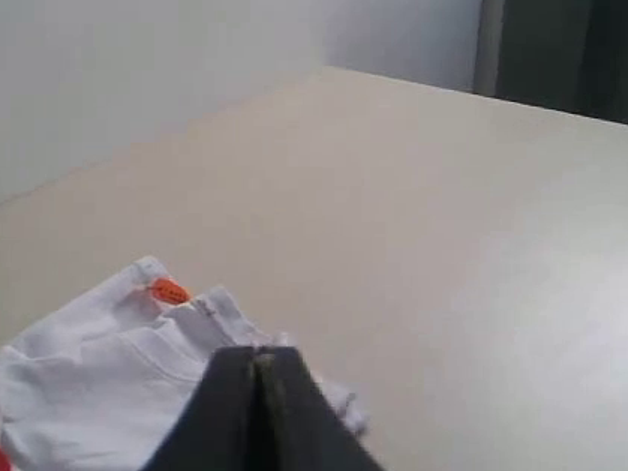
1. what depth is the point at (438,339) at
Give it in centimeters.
approximately 55.6 centimeters
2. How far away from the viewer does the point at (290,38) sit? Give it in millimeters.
approximately 1041 millimeters
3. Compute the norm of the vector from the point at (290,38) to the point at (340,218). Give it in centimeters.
approximately 42.3 centimeters
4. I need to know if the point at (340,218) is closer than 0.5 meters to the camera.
no
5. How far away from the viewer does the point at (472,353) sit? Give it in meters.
approximately 0.544 meters
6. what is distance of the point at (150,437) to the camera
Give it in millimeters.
approximately 444 millimeters
